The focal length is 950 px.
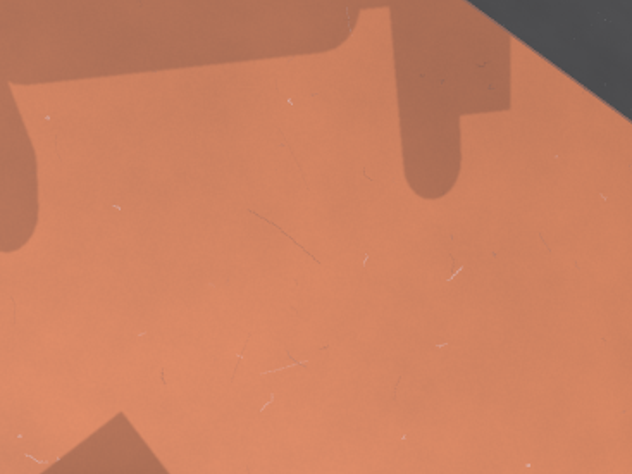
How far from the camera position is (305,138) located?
26.8 centimetres

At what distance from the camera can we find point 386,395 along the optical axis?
0.847 feet

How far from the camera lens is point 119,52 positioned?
26.5 centimetres

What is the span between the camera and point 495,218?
0.894 feet

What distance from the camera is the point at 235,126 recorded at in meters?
0.27

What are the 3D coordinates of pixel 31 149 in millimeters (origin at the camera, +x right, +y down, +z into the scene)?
(-77, -24, 256)

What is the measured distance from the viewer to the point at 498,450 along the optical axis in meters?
0.26

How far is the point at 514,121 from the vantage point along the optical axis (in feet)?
0.92

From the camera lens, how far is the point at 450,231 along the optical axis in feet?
0.88

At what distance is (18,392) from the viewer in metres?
0.24
